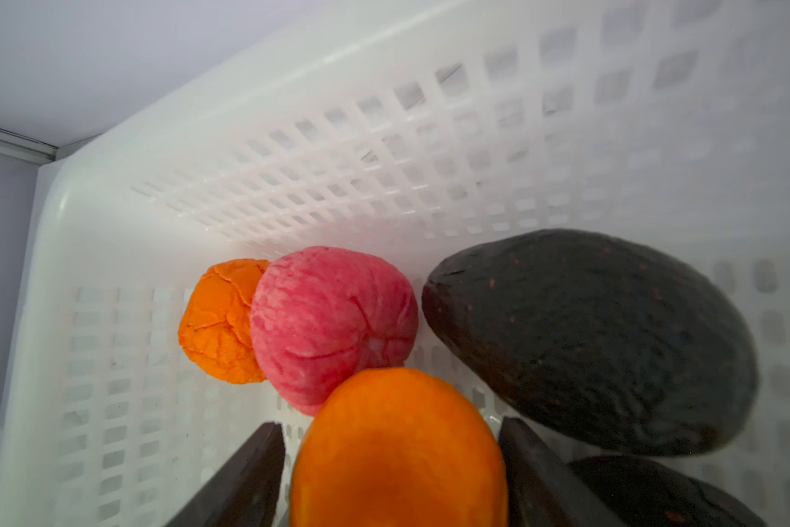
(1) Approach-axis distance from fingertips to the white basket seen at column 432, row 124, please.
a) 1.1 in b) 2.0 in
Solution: a
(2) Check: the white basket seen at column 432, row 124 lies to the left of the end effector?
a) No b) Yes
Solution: a
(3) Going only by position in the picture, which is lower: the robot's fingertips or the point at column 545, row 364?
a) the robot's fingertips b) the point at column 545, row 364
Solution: a
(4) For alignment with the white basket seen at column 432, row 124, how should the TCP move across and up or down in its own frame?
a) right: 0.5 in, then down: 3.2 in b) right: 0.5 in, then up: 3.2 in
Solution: b
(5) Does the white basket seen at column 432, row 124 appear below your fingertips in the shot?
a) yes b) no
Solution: b
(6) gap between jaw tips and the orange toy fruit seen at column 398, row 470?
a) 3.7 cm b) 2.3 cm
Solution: b
